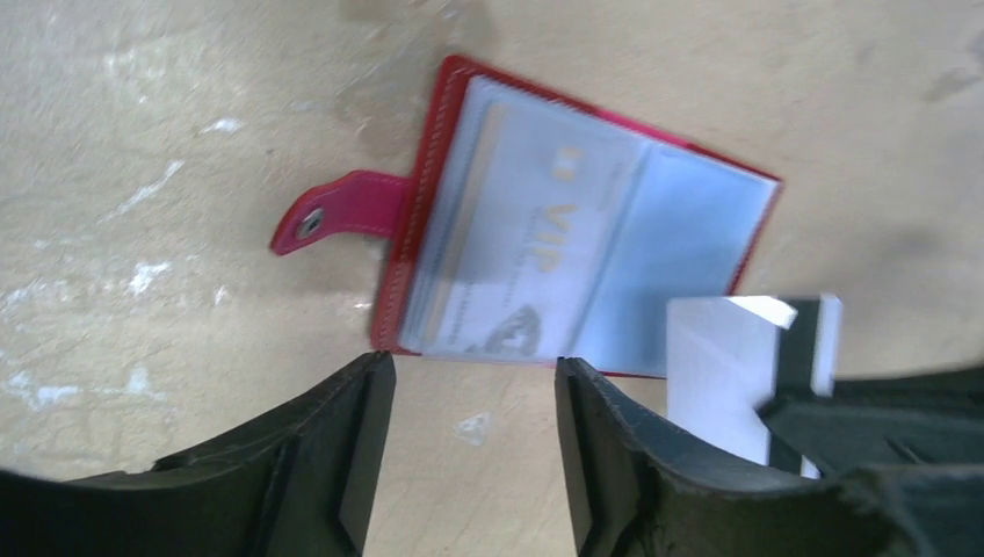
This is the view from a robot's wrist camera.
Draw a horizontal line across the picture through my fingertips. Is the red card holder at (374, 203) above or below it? above
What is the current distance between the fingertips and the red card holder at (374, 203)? approx 2.4in
